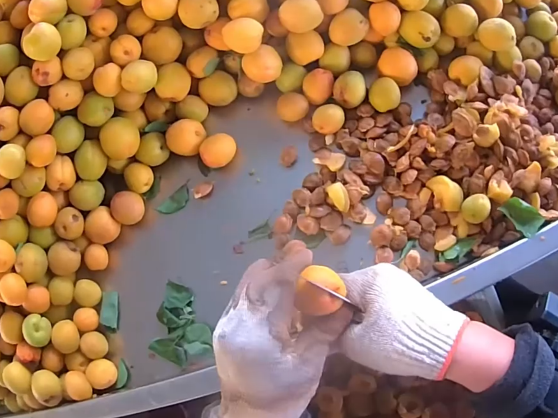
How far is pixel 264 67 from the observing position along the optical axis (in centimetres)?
42.7

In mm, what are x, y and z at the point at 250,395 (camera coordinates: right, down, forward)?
(-20, 123, 238)

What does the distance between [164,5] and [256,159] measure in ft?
0.696

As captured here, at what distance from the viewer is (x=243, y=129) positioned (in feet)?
1.581

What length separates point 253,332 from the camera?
0.785ft

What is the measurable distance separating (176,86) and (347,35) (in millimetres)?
208

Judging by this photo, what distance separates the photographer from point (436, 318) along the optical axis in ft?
0.829

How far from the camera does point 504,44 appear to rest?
1.266 ft

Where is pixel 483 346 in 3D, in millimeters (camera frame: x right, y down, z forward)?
(147, 100, 244)

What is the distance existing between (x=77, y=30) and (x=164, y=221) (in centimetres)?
25.6

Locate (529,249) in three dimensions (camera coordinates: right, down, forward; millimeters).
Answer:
(252, 40, 336)

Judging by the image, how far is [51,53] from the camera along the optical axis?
35.1 centimetres

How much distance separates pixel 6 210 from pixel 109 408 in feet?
0.831

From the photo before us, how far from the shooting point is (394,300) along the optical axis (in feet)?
0.856

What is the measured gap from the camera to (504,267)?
1.116ft

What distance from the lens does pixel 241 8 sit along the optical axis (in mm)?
404
